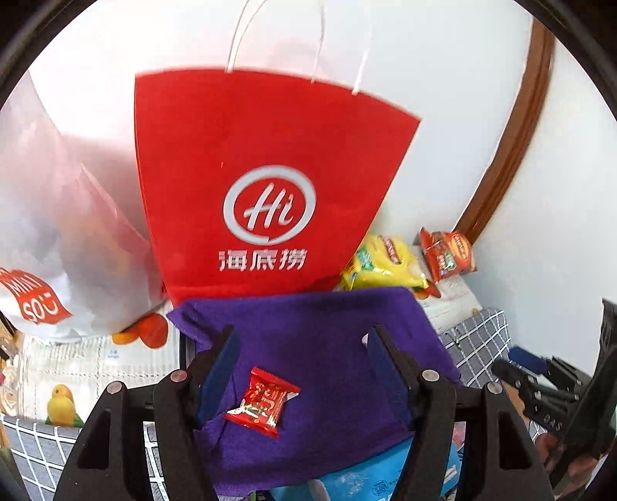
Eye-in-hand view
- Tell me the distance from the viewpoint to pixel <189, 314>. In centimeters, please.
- 23.7 cm
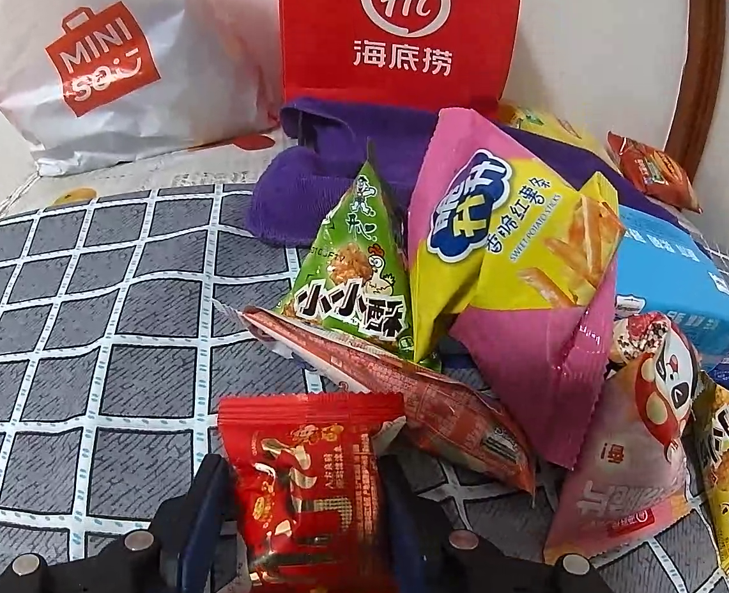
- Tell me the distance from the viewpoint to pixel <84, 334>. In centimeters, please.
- 14.3 cm
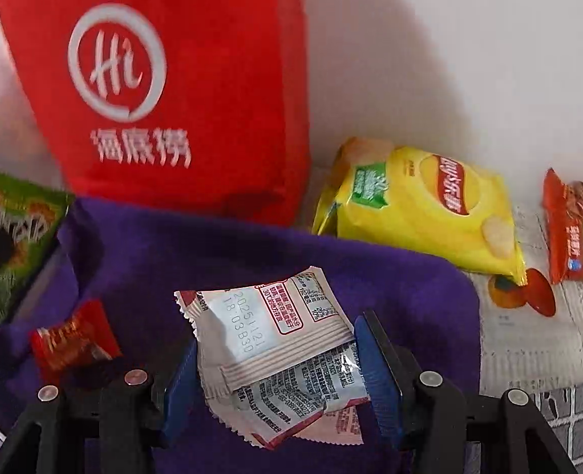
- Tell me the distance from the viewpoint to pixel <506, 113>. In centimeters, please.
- 24.5 cm
